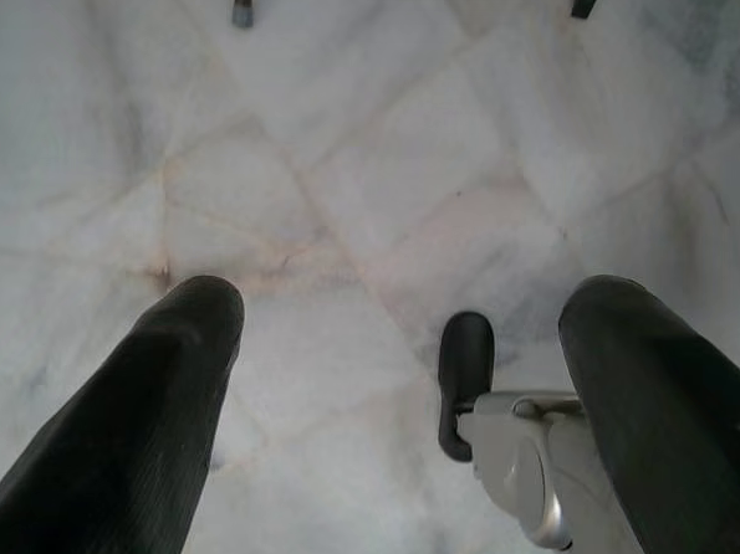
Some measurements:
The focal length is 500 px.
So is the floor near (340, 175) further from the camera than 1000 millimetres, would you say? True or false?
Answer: false
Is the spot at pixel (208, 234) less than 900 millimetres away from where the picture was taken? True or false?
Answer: true
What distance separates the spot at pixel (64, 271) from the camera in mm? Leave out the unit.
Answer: 636
